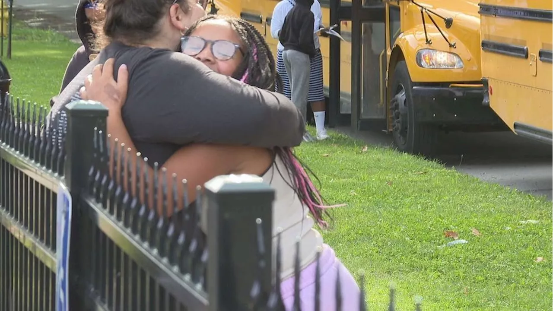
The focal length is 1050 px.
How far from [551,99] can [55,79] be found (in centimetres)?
1140

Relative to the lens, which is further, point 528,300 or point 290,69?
point 290,69

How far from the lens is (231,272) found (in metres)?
1.82

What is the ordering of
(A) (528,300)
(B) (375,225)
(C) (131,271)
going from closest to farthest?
(C) (131,271)
(A) (528,300)
(B) (375,225)

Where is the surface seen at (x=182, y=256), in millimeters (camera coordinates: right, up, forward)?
(-191, -206, 2133)

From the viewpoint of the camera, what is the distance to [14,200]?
150 inches

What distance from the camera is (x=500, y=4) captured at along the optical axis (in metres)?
8.71

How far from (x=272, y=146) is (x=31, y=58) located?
19.4 metres

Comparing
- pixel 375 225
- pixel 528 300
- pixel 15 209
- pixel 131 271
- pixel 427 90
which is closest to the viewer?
pixel 131 271

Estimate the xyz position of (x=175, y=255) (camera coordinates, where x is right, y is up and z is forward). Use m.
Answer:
(-0.21, -0.21, 2.18)

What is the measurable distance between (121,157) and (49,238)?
75 centimetres

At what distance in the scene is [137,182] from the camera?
8.23ft

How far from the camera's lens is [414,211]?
24.7ft

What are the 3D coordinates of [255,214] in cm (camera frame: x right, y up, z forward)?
(-4, -10, 182)

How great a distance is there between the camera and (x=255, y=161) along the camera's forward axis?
2.90 metres

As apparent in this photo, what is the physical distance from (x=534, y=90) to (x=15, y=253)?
5.42 metres

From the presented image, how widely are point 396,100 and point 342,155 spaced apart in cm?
92

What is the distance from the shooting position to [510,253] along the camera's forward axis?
6.34m

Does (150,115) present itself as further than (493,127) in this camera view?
No

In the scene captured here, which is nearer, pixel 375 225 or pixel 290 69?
pixel 375 225

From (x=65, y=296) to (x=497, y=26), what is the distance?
6612 mm

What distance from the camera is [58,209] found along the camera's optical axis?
3.01m

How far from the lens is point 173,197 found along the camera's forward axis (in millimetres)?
2289
